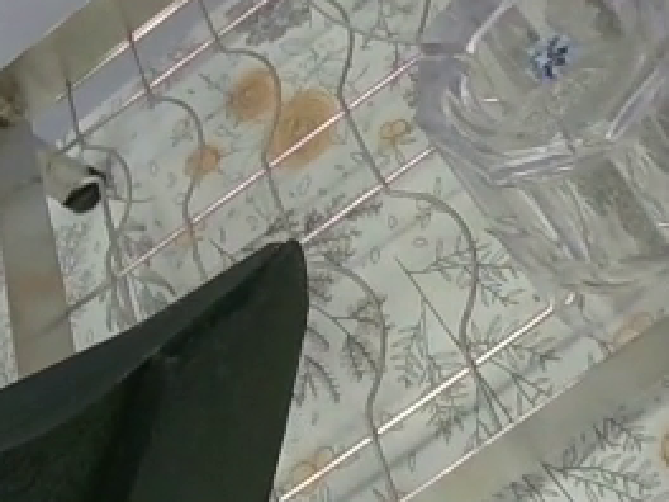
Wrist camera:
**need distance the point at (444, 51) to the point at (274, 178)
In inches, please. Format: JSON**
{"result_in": 8.8}

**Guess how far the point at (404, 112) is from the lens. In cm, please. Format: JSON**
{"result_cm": 42.6}

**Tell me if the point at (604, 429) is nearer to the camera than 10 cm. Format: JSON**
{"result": false}

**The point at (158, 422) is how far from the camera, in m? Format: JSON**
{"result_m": 0.098}

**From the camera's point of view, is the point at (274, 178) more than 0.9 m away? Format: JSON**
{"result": false}

